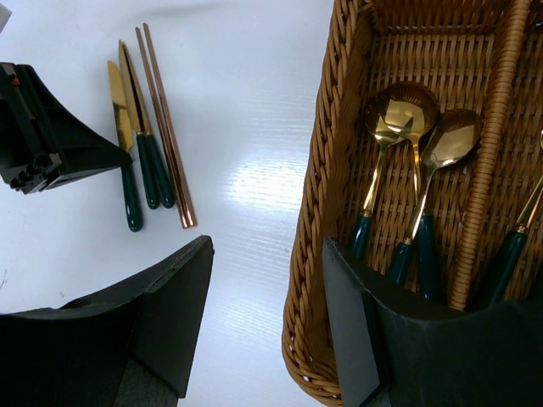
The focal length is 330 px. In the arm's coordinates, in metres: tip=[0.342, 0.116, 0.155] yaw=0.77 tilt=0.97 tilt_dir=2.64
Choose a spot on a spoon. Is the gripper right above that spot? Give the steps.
Spoon: pixel (502, 266)
Spot straight below the gripper: (318, 234)
Offset right in the image ~ 0.112 m
Offset up in the image ~ -0.021 m
Image right, in the arm's axes = (cos(yaw), sin(yaw)) = (cos(0.77), sin(0.77)) = (0.718, 0.696)
Image up, in the arm's axes = (-sin(yaw), cos(yaw)) = (-0.696, 0.718)
Move = offset right * image right + offset up * image up = 0.112 * (0.718, 0.696) + (-0.021) * (-0.696, 0.718) = (0.095, 0.063) m
Goal = tip + move = (0.342, 0.116) + (0.095, 0.063) = (0.437, 0.179) m
Distance to move = sqrt(0.095**2 + 0.063**2) = 0.114 m
Lined up (within 0.02 m)? 0.114 >= 0.02, so no
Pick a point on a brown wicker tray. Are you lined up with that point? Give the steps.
Brown wicker tray: pixel (476, 51)
Spot straight below the gripper: (318, 234)
Offset right in the image ~ 0.101 m
Offset up in the image ~ 0.130 m
Image right, in the arm's axes = (cos(yaw), sin(yaw)) = (cos(0.77), sin(0.77)) = (0.718, 0.696)
Image up, in the arm's axes = (-sin(yaw), cos(yaw)) = (-0.696, 0.718)
Move = offset right * image right + offset up * image up = 0.101 * (0.718, 0.696) + 0.130 * (-0.696, 0.718) = (-0.018, 0.164) m
Goal = tip + move = (0.342, 0.116) + (-0.018, 0.164) = (0.324, 0.280) m
Distance to move = sqrt((-0.018)**2 + 0.164**2) = 0.165 m
Lined up (within 0.02 m)? 0.165 >= 0.02, so no
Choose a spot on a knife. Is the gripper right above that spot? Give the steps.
Knife: pixel (132, 207)
Spot straight below the gripper: (318, 234)
Offset right in the image ~ -0.219 m
Offset up in the image ~ 0.020 m
Image right, in the arm's axes = (cos(yaw), sin(yaw)) = (cos(0.77), sin(0.77)) = (0.718, 0.696)
Image up, in the arm's axes = (-sin(yaw), cos(yaw)) = (-0.696, 0.718)
Move = offset right * image right + offset up * image up = -0.219 * (0.718, 0.696) + 0.020 * (-0.696, 0.718) = (-0.171, -0.138) m
Goal = tip + move = (0.342, 0.116) + (-0.171, -0.138) = (0.171, -0.022) m
Distance to move = sqrt((-0.171)**2 + (-0.138)**2) = 0.220 m
Lined up (within 0.02 m)? 0.220 >= 0.02, so no
